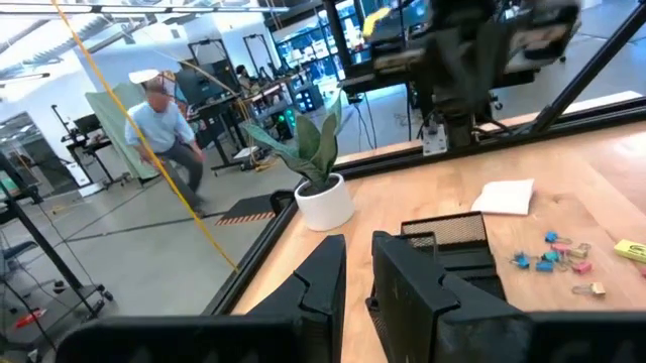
from the fingertips, is the yellow eraser at pixel (627, 245) under 0.2 m away
(yes/no) no
